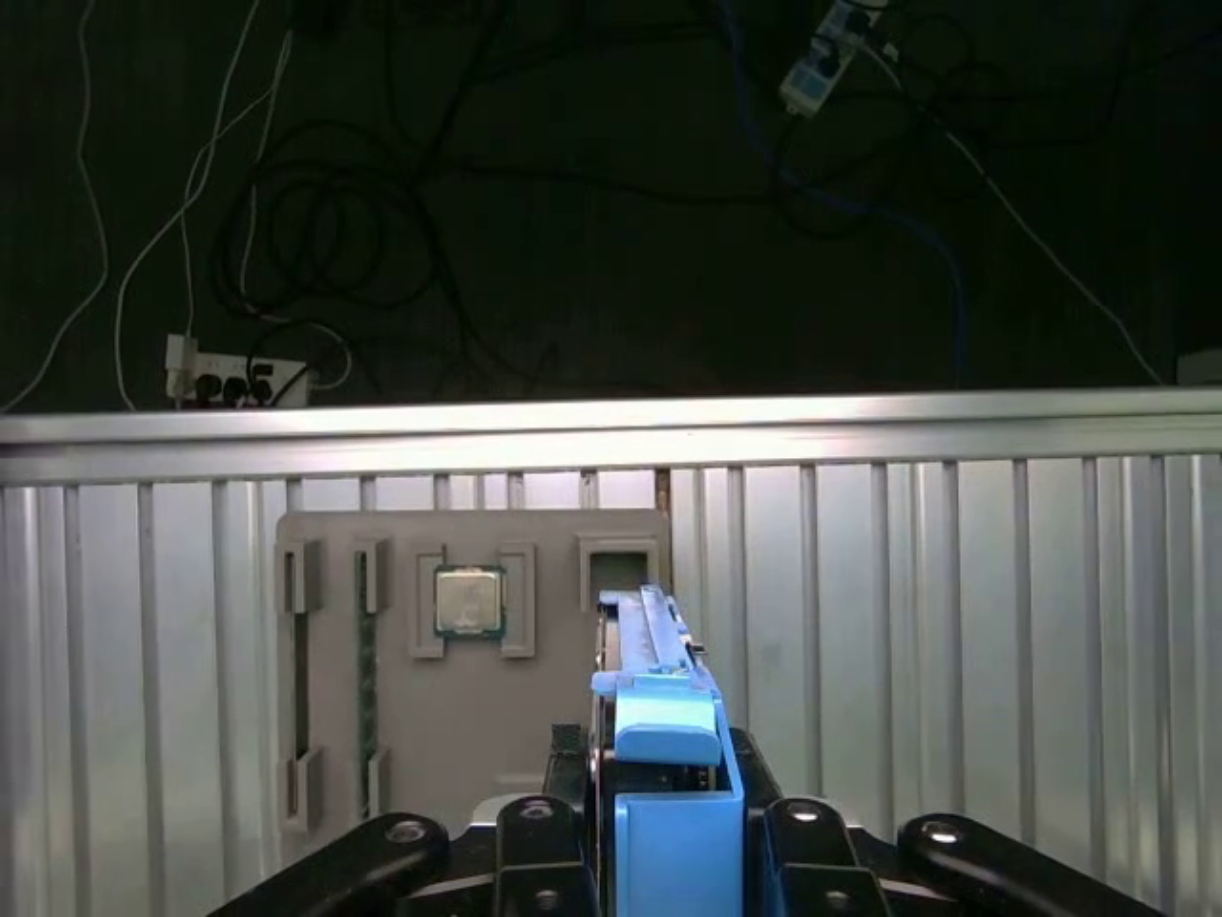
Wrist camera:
Width across the processor chip at <468, 591>, please. A rough figure will do.
=> 3 cm
